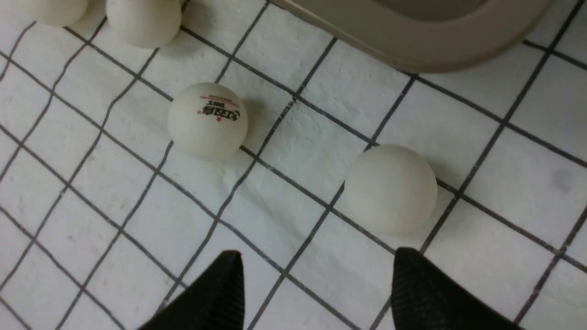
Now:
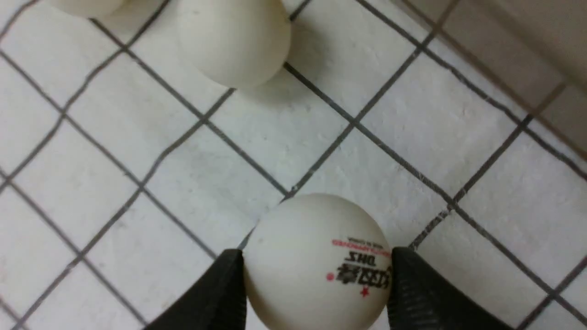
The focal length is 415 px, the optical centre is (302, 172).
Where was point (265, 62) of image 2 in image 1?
[156, 22]
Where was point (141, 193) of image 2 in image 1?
[102, 134]
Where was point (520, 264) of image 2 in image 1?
[345, 126]
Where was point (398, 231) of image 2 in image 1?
[264, 122]
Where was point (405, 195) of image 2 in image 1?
[267, 98]
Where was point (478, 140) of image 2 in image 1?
[310, 51]
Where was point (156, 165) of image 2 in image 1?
[110, 113]
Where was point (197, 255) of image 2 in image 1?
[140, 166]
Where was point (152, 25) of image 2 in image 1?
[102, 24]
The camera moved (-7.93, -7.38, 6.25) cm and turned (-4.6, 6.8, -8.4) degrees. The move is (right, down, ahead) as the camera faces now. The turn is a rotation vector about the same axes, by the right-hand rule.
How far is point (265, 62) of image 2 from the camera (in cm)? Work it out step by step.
Same point in image 1: (156, 22)
Lens distortion: small
Without the rotation = (156, 22) rotated by (4.6, -6.8, 8.4) degrees = (120, -51)
Parallax in x = 120 - 265 = -145 px
Pixels from centre = 120 - 302 = -182 px
Depth = (focal length · move right - pixels from centre · move ahead) / parallax = (415 · (-7.93) - (-182) · 6.25) / (-145) = (-3290.95 - (-1137.5)) / (-145) = -2153.45 / (-145) = 14.9 cm
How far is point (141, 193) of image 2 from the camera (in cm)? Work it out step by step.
Same point in image 1: (102, 134)
Lens distortion: small
Without the rotation = (102, 134) rotated by (4.6, -6.8, 8.4) degrees = (45, 61)
Parallax in y = 61 - 193 = -132 px
Pixels from centre = 61 - 172 = -111 px
Depth = (focal length · move down - pixels from centre · move ahead) / parallax = (415 · (-7.38) - (-111) · 6.25) / (-132) = (-3062.7 - (-693.75)) / (-132) = -2368.95 / (-132) = 17.9 cm
